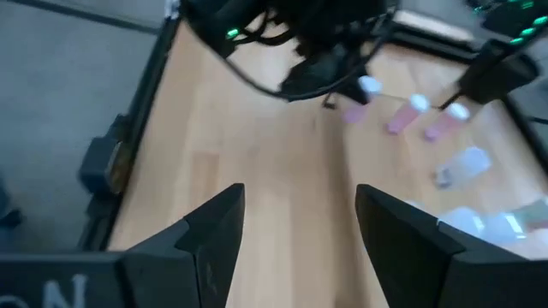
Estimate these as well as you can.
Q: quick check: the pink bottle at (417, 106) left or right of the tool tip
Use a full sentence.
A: Relative to the gripper, the pink bottle at (417, 106) is on the right.
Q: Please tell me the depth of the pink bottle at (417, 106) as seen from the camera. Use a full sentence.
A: The camera sees the pink bottle at (417, 106) at a depth of 36.4 centimetres.
